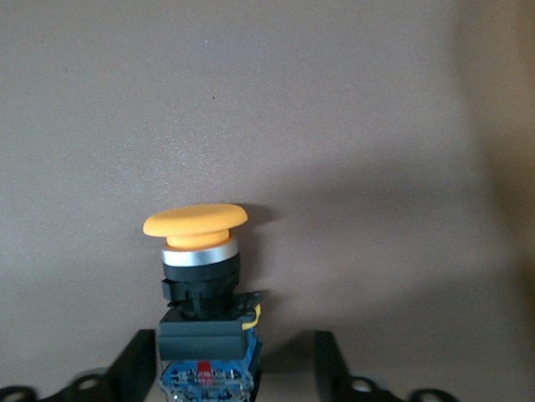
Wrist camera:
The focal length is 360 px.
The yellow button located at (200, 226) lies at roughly 12.1 cm from the camera.
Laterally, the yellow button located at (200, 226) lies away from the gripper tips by 1.0 cm to the left.
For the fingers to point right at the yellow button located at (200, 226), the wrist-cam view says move up.
